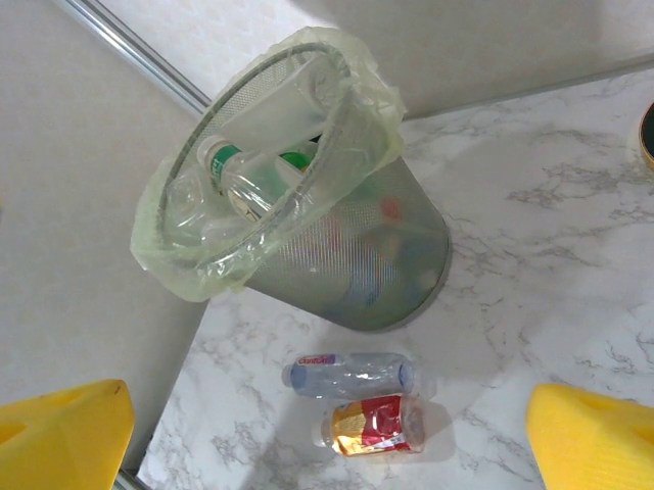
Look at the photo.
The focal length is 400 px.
<question>depth from camera for the spot at pixel (126, 129)</question>
<answer>about 763 mm</answer>
<question>Quick check: how far is the spot at pixel (155, 325) from the spot at pixel (237, 124)?</question>
<answer>about 536 mm</answer>
<question>At what distance from the camera does the spot at pixel (155, 325) appear?</question>
<answer>about 807 mm</answer>
